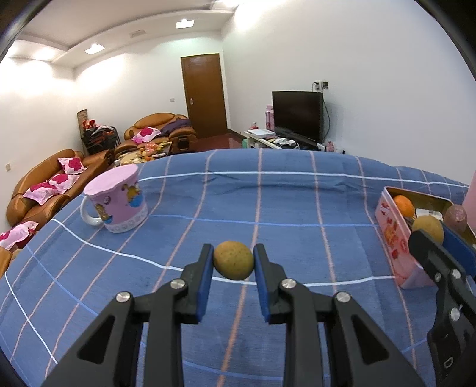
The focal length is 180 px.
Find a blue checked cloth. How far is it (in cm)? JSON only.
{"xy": [297, 190], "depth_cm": 26.8}
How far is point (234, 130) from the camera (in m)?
3.953
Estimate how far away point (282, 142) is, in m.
1.681
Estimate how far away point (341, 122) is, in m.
1.190
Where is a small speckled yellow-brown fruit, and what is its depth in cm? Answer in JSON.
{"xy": [234, 260], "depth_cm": 10.4}
